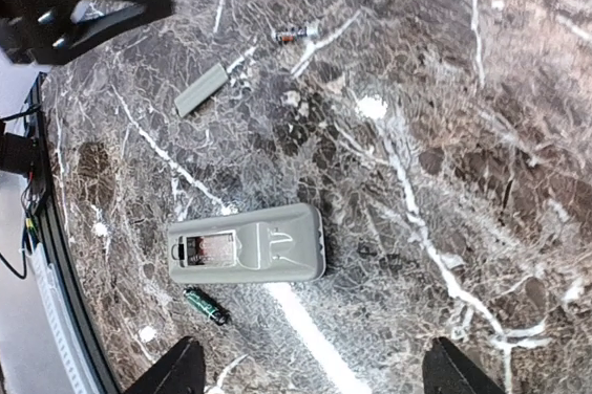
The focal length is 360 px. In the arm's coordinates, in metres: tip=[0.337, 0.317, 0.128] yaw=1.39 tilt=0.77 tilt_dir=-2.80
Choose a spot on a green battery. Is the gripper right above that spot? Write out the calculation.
Green battery: pixel (199, 300)
Where the gripper would land: (404, 299)
Error right in the image ≈ -0.153 m
Error up in the image ≈ -0.010 m
Image right, in the arm's axes = (cos(yaw), sin(yaw)) = (cos(1.39), sin(1.39)) = (0.180, 0.984)
Image up, in the arm's axes = (-sin(yaw), cos(yaw)) = (-0.984, 0.180)
Move = error right × image right + error up × image up = -0.153 × (0.180, 0.984) + (-0.010) × (-0.984, 0.180) = (-0.018, -0.152) m
Target = tip + move = (0.337, 0.317) + (-0.018, -0.152) = (0.319, 0.165) m
Length of the move = √((-0.018)² + (-0.152)²) = 0.153 m
Lined up (within 0.02 m)? 0.153 ≥ 0.02, so no
